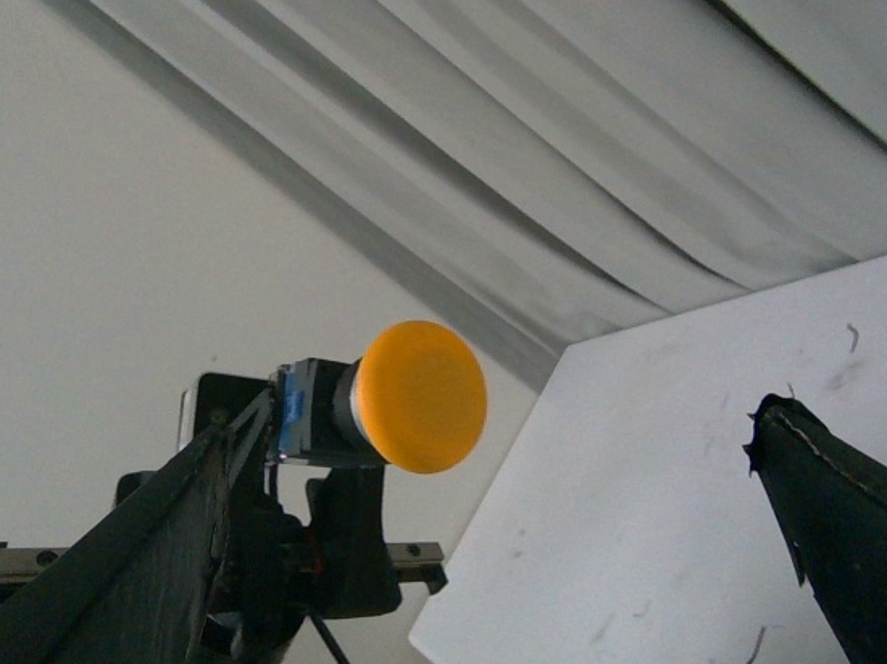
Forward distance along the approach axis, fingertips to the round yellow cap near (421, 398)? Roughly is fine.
Approx. 4 centimetres.
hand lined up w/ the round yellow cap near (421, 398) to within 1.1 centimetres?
No.
